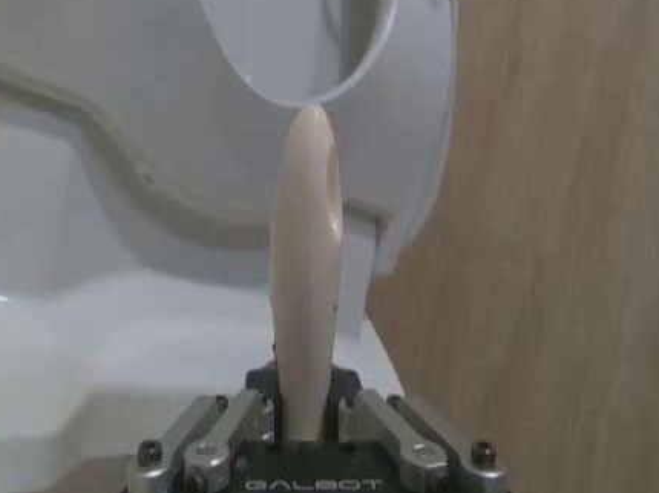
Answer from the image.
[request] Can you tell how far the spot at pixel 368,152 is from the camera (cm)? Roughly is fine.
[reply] Approximately 39 cm.
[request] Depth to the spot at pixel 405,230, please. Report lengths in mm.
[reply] 440 mm from the camera.
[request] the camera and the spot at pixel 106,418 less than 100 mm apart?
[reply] no
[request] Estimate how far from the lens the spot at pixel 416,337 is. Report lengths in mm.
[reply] Roughly 802 mm.
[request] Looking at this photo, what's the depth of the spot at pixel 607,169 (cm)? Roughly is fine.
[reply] Maybe 64 cm.
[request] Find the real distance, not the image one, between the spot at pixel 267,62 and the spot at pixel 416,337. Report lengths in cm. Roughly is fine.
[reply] 50 cm or so.
